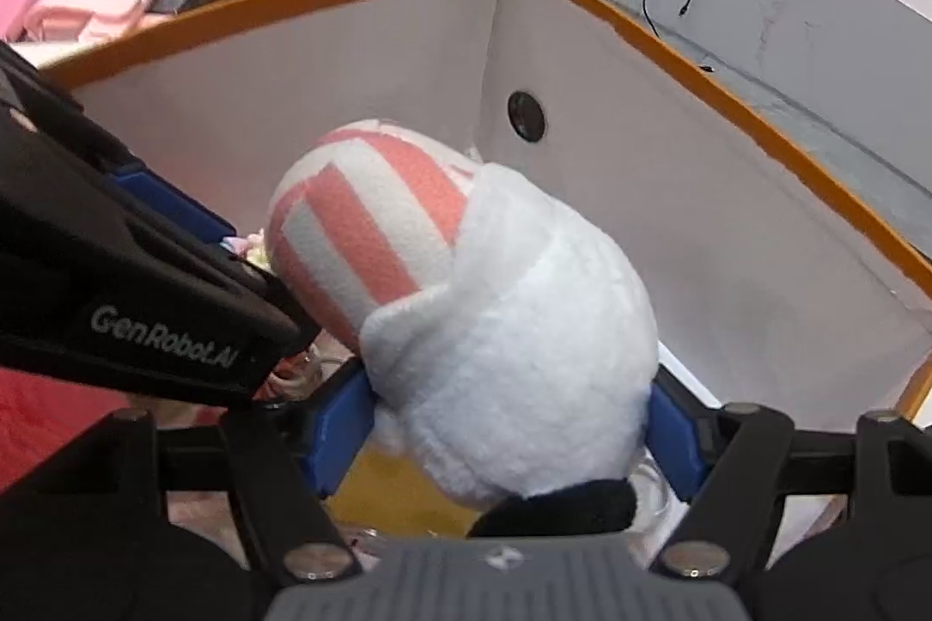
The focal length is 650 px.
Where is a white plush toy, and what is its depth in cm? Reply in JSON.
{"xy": [502, 327], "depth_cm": 11.4}
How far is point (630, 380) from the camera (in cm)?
11.7
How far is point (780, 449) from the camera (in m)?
0.08
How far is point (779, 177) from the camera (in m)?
0.18
